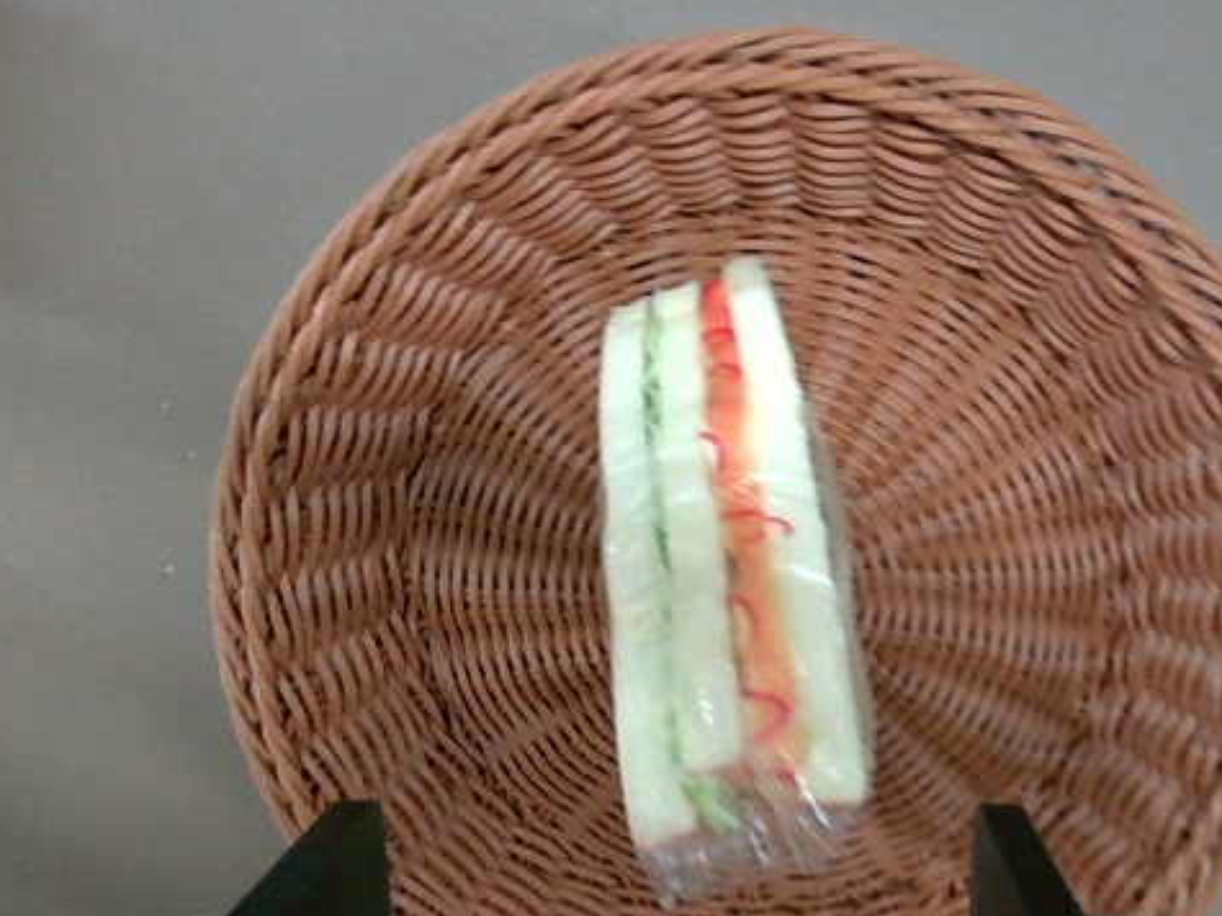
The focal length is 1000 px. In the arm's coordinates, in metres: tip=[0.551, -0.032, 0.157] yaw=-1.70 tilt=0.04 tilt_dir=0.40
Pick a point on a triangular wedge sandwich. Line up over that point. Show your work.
Triangular wedge sandwich: at (731, 577)
Where the gripper would land: (699, 753)
Gap right in the image ≈ 0.005 m
Gap up in the image ≈ 0.029 m
Image right, in the arm's axes = (cos(yaw), sin(yaw)) = (cos(-1.70), sin(-1.70)) = (-0.129, -0.992)
Image up, in the arm's axes = (-sin(yaw), cos(yaw)) = (0.992, -0.129)
Move = gap right * image right + gap up * image up = 0.005 * (-0.129, -0.992) + 0.029 * (0.992, -0.129) = (0.028, -0.009) m
New position = tip + move = (0.551, -0.032) + (0.028, -0.009) = (0.579, -0.041) m
Length of the move = sqrt(0.028^2 + (-0.009)^2) = 0.029 m
Lined up before moving (within 0.02 m)? 0.029 >= 0.02, so no
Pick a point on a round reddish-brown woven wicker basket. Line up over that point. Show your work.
Round reddish-brown woven wicker basket: at (1089, 539)
Where the gripper would land: (699, 753)
Gap right in the image ≈ 0.108 m
Gap up in the image ≈ 0.021 m
Image right, in the arm's axes = (cos(yaw), sin(yaw)) = (cos(-1.70), sin(-1.70)) = (-0.129, -0.992)
Image up, in the arm's axes = (-sin(yaw), cos(yaw)) = (0.992, -0.129)
Move = gap right * image right + gap up * image up = 0.108 * (-0.129, -0.992) + 0.021 * (0.992, -0.129) = (0.007, -0.110) m
New position = tip + move = (0.551, -0.032) + (0.007, -0.110) = (0.558, -0.142) m
Length of the move = sqrt(0.007^2 + (-0.110)^2) = 0.110 m
Lined up before moving (within 0.02 m)? 0.110 >= 0.02, so no
